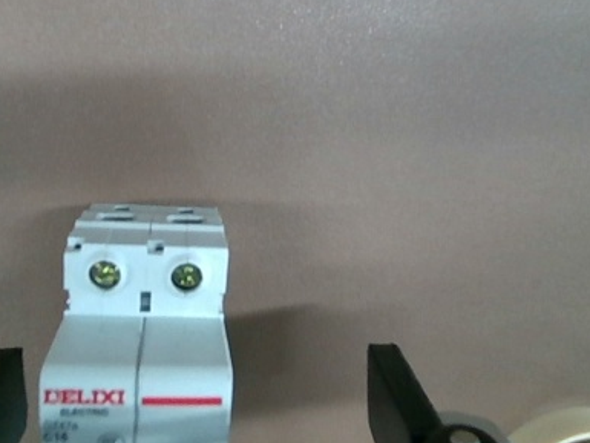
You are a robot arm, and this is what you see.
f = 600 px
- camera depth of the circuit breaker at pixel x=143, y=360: 113 mm
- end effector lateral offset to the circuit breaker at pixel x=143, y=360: 7 mm to the left
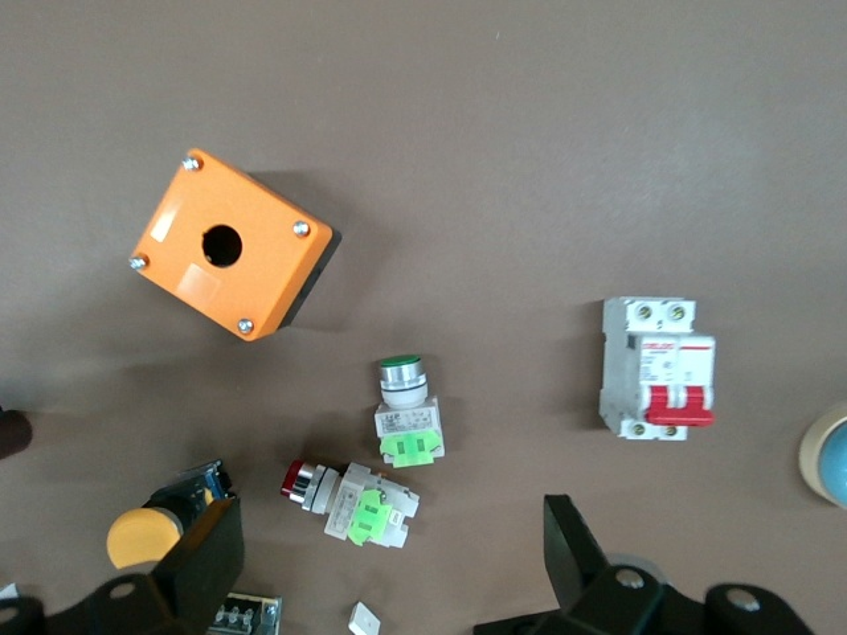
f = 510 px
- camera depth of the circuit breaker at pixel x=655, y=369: 255 mm
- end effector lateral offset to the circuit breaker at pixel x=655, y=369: 126 mm to the right
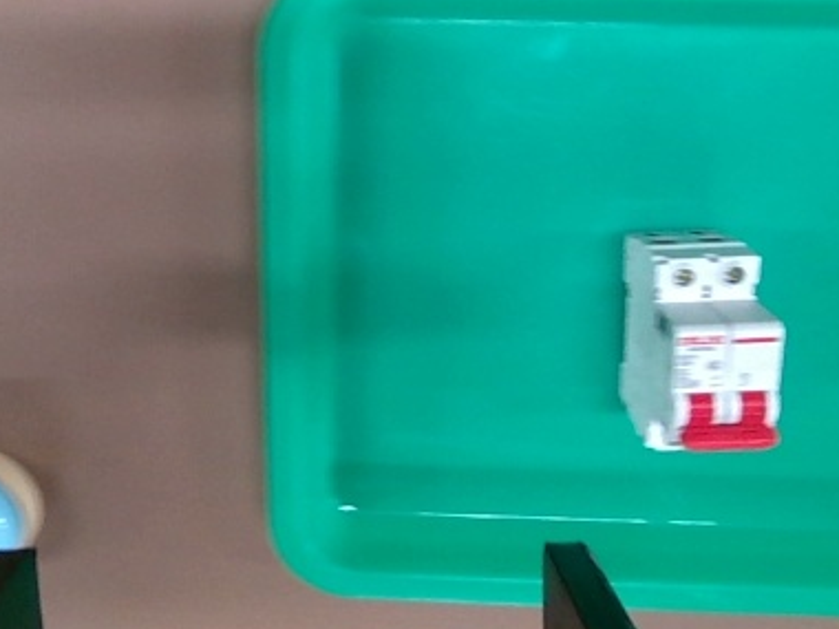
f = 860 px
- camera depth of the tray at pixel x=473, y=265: 351 mm
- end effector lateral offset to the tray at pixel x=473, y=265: 64 mm to the right
